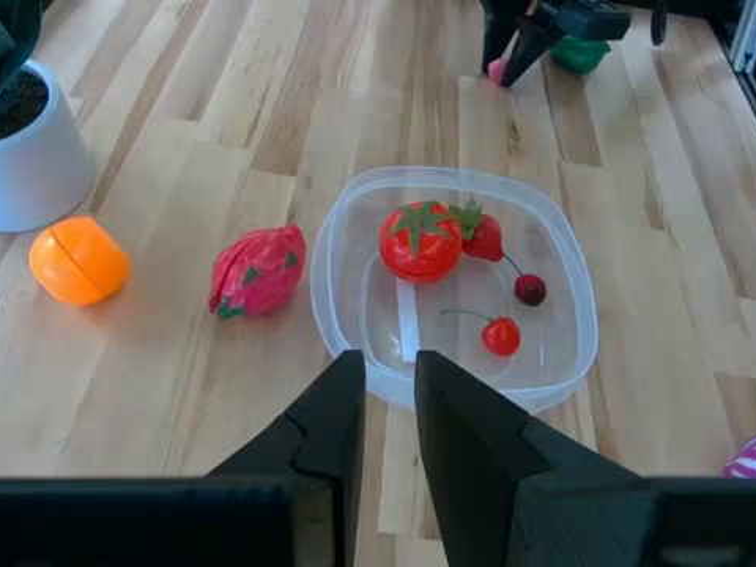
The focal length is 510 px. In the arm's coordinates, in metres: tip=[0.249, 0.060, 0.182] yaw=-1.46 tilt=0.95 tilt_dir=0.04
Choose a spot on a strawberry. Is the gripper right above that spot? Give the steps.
Strawberry: at (481, 237)
Spot straight below the gripper: (336, 533)
Gap right in the image ~ 0.095 m
Gap up in the image ~ 0.185 m
Image right, in the arm's axes = (cos(yaw), sin(yaw)) = (cos(-1.46), sin(-1.46)) = (0.111, -0.994)
Image up, in the arm's axes = (-sin(yaw), cos(yaw)) = (0.994, 0.111)
Move = gap right * image right + gap up * image up = 0.095 * (0.111, -0.994) + 0.185 * (0.994, 0.111) = (0.194, -0.074) m
Goal = tip + move = (0.249, 0.060) + (0.194, -0.074) = (0.443, -0.014) m
Length of the move = sqrt(0.194**2 + (-0.074)**2) = 0.208 m
Lined up (within 0.02 m)? 0.208 >= 0.02, so no
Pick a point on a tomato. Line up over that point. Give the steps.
Tomato: at (418, 241)
Spot straight below the gripper: (336, 533)
Gap right in the image ~ 0.048 m
Gap up in the image ~ 0.170 m
Image right, in the arm's axes = (cos(yaw), sin(yaw)) = (cos(-1.46), sin(-1.46)) = (0.111, -0.994)
Image up, in the arm's axes = (-sin(yaw), cos(yaw)) = (0.994, 0.111)
Move = gap right * image right + gap up * image up = 0.048 * (0.111, -0.994) + 0.170 * (0.994, 0.111) = (0.174, -0.029) m
Goal = tip + move = (0.249, 0.060) + (0.174, -0.029) = (0.423, 0.031) m
Length of the move = sqrt(0.174**2 + (-0.029)**2) = 0.176 m
Already lined up (within 0.02 m)? 0.176 >= 0.02, so no
